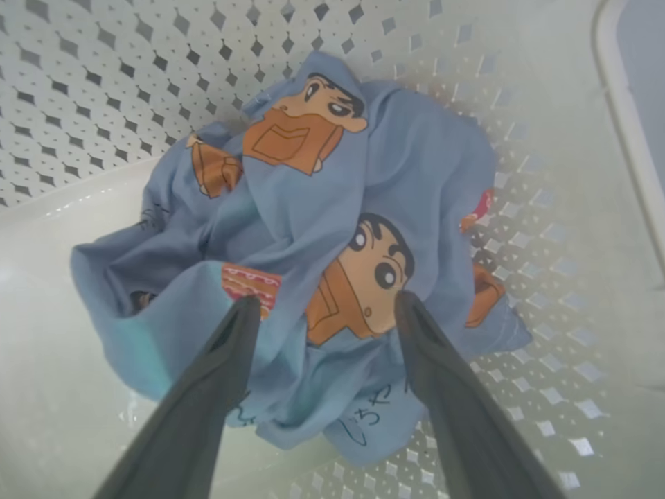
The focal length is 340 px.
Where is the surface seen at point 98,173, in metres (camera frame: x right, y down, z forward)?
(-0.119, -0.038, 0.170)

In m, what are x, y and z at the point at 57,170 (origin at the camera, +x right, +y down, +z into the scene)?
(-0.131, -0.038, 0.158)

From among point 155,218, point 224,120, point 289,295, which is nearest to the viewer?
point 289,295

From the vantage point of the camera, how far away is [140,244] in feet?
0.381

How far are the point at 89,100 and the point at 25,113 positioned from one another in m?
0.023

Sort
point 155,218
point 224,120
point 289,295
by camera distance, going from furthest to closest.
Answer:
point 224,120 → point 155,218 → point 289,295

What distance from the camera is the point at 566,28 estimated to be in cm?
8.4

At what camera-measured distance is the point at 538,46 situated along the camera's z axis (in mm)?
93

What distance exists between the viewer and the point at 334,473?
6.72 inches

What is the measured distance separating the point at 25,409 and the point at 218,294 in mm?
162

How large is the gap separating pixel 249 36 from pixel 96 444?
21.4cm

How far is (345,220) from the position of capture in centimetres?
10.7

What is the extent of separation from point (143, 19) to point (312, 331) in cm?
11.3

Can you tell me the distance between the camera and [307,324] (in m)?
0.109

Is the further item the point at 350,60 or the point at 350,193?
the point at 350,60

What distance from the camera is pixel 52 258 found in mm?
179

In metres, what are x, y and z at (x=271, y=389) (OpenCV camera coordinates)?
(-0.020, 0.045, 0.111)

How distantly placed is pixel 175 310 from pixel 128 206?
117 mm

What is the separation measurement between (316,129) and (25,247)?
0.563 ft

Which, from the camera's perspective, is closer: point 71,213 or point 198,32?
point 198,32

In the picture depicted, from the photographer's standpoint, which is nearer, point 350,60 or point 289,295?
point 289,295

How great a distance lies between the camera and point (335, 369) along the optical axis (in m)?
0.115

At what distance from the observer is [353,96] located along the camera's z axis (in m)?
0.123
